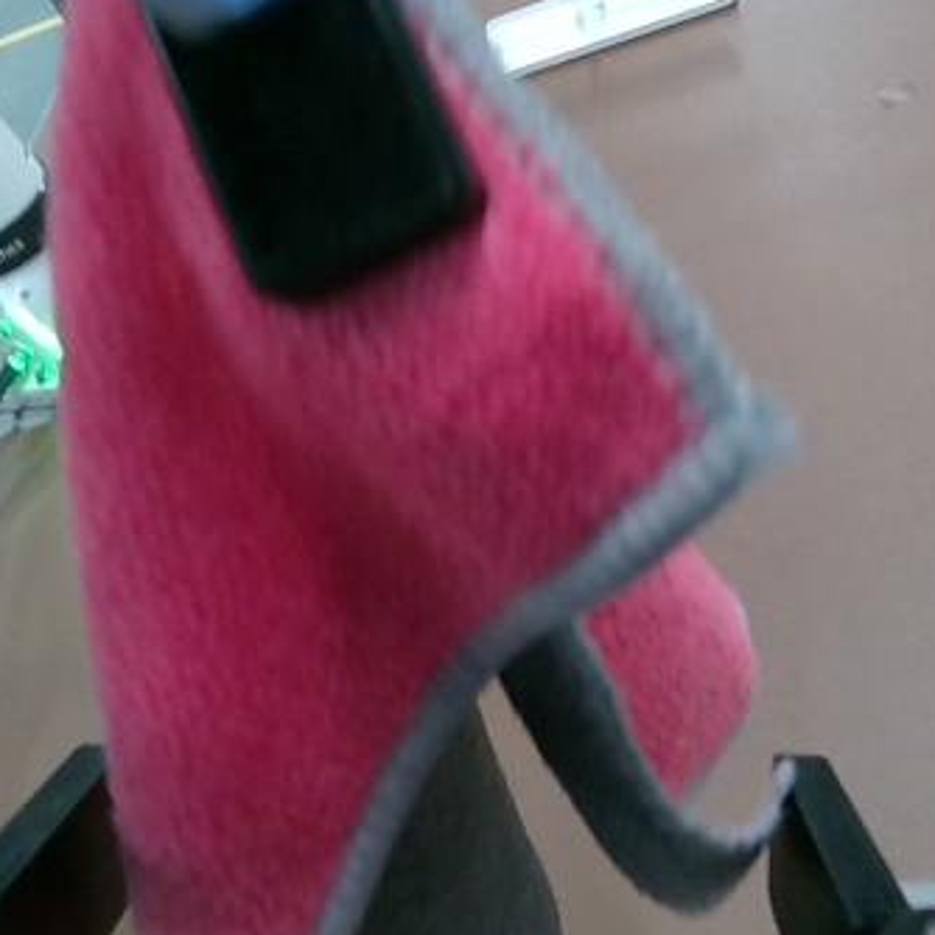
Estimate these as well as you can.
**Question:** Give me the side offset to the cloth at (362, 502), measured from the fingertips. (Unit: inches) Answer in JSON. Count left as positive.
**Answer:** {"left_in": 0.3}

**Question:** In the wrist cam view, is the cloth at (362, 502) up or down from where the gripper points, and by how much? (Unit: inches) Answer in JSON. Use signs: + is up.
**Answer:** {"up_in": 2.0}

